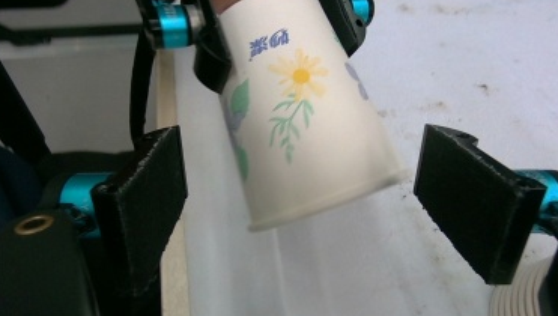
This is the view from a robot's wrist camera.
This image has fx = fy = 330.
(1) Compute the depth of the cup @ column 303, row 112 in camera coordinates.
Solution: 11.3 centimetres
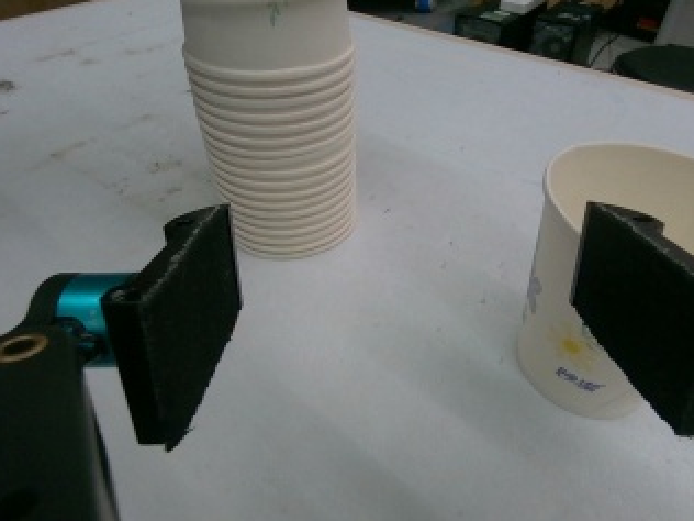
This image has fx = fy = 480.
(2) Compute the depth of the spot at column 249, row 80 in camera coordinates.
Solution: 18.2 centimetres
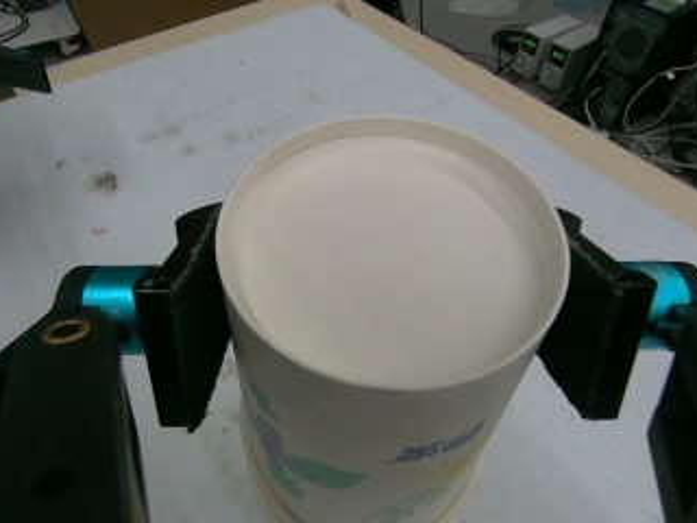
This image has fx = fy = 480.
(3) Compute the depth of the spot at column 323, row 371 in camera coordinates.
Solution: 6.9 centimetres
